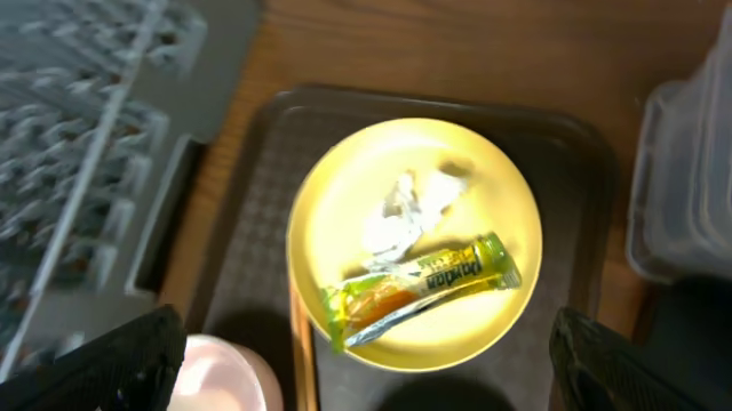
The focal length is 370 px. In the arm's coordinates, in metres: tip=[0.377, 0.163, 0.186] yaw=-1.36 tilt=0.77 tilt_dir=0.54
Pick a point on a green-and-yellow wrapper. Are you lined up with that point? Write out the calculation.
Green-and-yellow wrapper: pixel (423, 284)
Where the gripper would land if it went straight down: (439, 324)
Offset right in the picture ≈ -0.008 m
Offset up in the picture ≈ 0.026 m
Picture right, in the arm's axes = (cos(yaw), sin(yaw)) = (cos(-1.36), sin(-1.36)) = (0.209, -0.978)
Picture up, in the arm's axes = (-sin(yaw), cos(yaw)) = (0.978, 0.209)
Move = offset right × picture right + offset up × picture up = -0.008 × (0.209, -0.978) + 0.026 × (0.978, 0.209) = (0.024, 0.013) m
Goal = tip + move = (0.377, 0.163) + (0.024, 0.013) = (0.401, 0.176) m
Length of the move = √(0.024² + 0.013²) = 0.027 m
Lined up (within 0.02 m)? 0.027 ≥ 0.02, so no
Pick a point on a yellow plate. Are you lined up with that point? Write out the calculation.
Yellow plate: pixel (342, 195)
Where the gripper would land if it went straight down: (439, 324)
Offset right in the picture ≈ -0.070 m
Offset up in the picture ≈ 0.097 m
Picture right, in the arm's axes = (cos(yaw), sin(yaw)) = (cos(-1.36), sin(-1.36)) = (0.209, -0.978)
Picture up, in the arm's axes = (-sin(yaw), cos(yaw)) = (0.978, 0.209)
Move = offset right × picture right + offset up × picture up = -0.070 × (0.209, -0.978) + 0.097 × (0.978, 0.209) = (0.080, 0.089) m
Goal = tip + move = (0.377, 0.163) + (0.080, 0.089) = (0.457, 0.252) m
Length of the move = √(0.080² + 0.089²) = 0.120 m
Lined up (within 0.02 m)? 0.120 ≥ 0.02, so no
